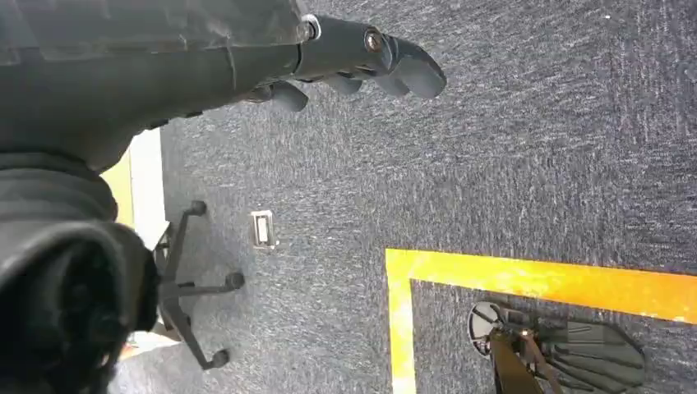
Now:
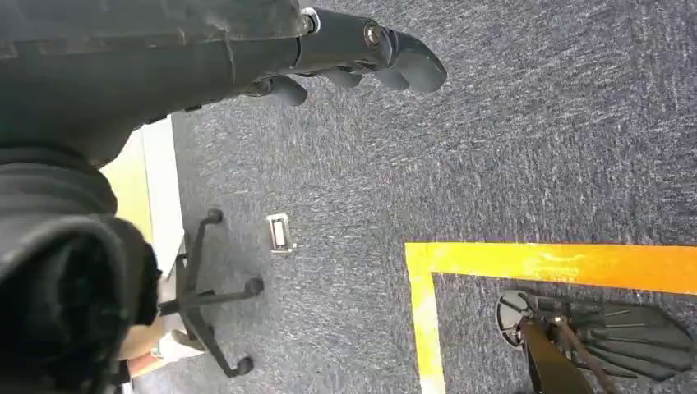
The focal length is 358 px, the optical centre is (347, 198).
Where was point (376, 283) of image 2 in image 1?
[356, 286]
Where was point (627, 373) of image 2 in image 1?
[585, 385]
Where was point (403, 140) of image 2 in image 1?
[390, 149]
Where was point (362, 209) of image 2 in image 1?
[346, 213]
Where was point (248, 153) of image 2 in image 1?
[236, 148]
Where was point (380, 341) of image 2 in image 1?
[356, 342]
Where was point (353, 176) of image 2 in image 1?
[339, 179]
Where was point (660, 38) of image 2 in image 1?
[636, 74]
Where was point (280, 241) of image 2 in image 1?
[263, 238]
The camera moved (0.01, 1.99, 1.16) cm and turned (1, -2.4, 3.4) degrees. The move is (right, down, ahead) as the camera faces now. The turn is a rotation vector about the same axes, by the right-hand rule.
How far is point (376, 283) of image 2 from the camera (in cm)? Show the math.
Match in image 1: (356, 286)
Lens distortion: small
With the camera's turn undone = (356, 286) rotated by (-1, 2.4, -3.4) degrees = (377, 292)
Disparity in y = 292 − 283 = 9 px, too small to triangulate
Depth by eye ≈ 75.9 cm
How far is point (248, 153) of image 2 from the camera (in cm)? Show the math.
Match in image 1: (236, 148)
Lens distortion: small
With the camera's turn undone = (236, 148) rotated by (-1, 2.4, -3.4) degrees = (250, 161)
Disparity in y = 161 − 153 = 8 px, too small to triangulate
Depth by eye ≈ 104.2 cm
